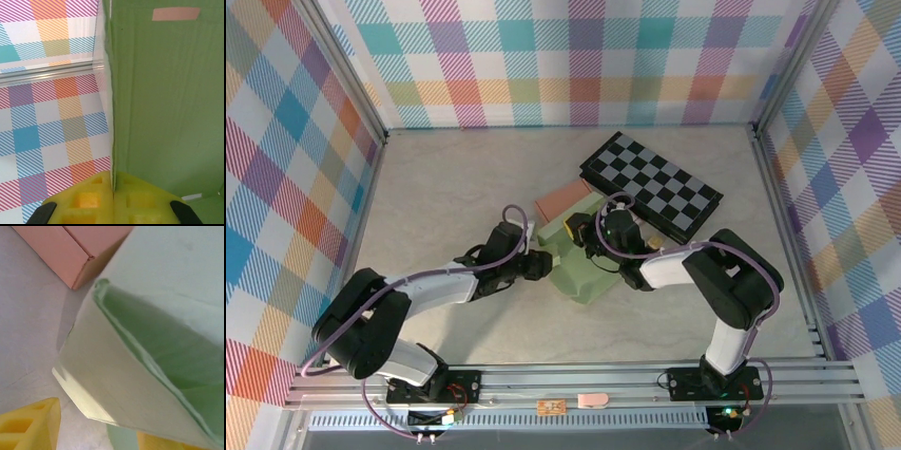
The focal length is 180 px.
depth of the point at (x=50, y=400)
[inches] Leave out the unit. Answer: 3.2
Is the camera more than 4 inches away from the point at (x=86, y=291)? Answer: Yep
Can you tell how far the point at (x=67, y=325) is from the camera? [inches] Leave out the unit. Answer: 5.5
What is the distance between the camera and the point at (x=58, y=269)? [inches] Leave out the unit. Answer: 5.3
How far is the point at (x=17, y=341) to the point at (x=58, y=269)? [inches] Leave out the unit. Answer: 2.4
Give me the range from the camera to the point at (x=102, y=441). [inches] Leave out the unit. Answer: 5.2
